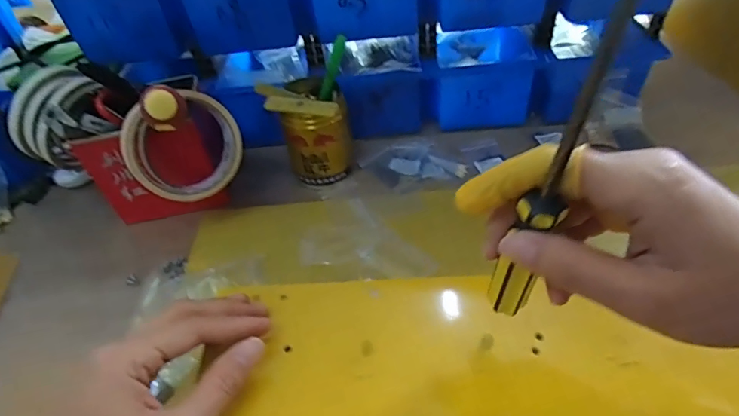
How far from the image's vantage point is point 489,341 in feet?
0.86

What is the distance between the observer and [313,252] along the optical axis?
0.39 metres

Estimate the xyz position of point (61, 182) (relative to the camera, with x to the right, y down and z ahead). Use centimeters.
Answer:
(-33.0, -2.7, 48.6)

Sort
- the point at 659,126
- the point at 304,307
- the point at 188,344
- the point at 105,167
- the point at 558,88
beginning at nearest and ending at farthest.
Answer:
the point at 188,344
the point at 304,307
the point at 105,167
the point at 558,88
the point at 659,126

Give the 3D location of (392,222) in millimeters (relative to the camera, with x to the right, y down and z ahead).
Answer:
(20, 13, 399)

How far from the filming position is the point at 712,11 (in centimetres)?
49.7

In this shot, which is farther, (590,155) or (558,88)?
(558,88)

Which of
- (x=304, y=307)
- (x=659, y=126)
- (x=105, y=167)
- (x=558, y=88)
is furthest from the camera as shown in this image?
(x=659, y=126)

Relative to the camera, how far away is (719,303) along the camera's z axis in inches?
6.28

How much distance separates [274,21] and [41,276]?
0.31 m

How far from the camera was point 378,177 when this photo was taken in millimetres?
449

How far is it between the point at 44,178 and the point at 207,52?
0.23 meters

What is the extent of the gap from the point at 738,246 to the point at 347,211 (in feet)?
0.97

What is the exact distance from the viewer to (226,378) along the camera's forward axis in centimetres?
23.1

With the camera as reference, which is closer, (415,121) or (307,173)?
(307,173)

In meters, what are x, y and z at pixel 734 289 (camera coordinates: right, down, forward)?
(0.128, 0.028, 0.159)

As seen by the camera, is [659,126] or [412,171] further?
[659,126]

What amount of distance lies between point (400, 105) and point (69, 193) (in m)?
0.37

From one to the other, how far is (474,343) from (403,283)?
6.1cm

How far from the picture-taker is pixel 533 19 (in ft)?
1.38

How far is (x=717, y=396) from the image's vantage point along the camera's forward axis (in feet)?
0.79

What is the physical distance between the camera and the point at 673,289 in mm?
162

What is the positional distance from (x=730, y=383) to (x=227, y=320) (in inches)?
10.83
